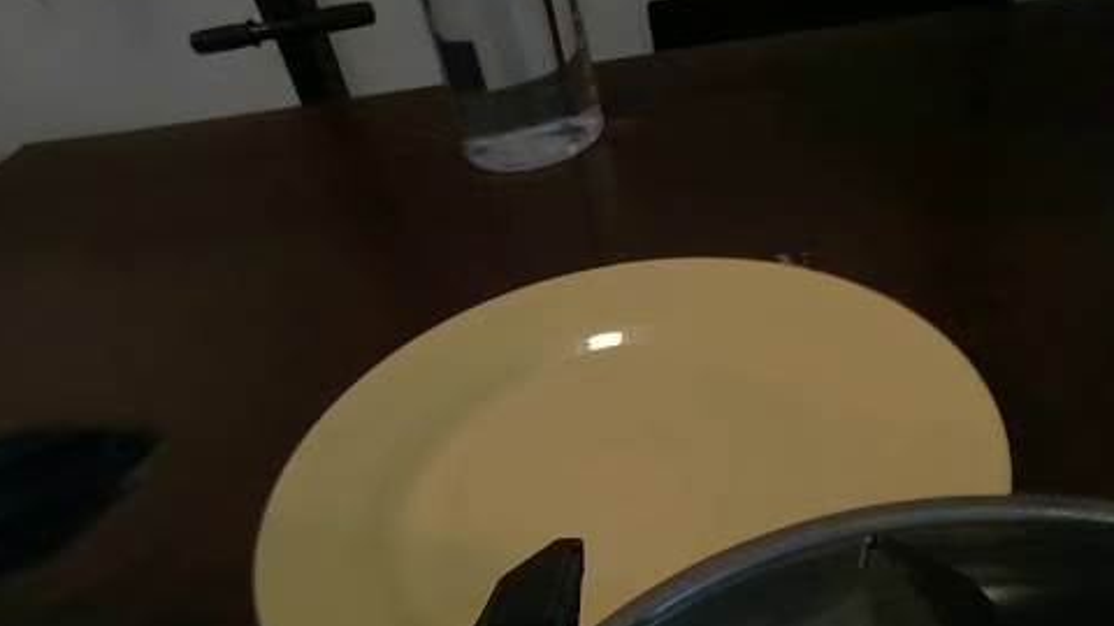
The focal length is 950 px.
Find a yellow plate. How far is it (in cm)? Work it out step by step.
Location: (660, 411)
Edges: (257, 605), (921, 322)
Span in the image = √((921 - 257)² + (605 - 322)²) = 722 px
Actual span ≈ 20.6 cm
Distance = focal length · actual span / span in the image = 950 · 20.6 / 722 = 27.1 cm
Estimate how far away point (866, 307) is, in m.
0.299
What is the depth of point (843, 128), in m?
0.428
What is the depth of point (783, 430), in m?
0.274
